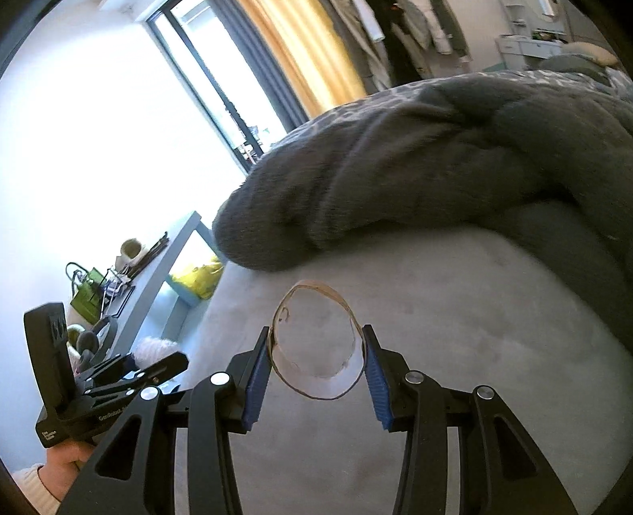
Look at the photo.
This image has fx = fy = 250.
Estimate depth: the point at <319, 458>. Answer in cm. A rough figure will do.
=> 14 centimetres
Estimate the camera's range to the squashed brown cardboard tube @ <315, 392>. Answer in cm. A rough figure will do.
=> 11 centimetres
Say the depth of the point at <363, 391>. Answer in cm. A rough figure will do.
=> 18 centimetres
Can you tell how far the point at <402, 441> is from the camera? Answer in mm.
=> 133 millimetres
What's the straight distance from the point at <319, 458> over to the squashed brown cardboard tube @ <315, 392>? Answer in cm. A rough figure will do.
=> 10 centimetres
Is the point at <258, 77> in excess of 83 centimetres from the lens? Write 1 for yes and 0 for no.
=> 1
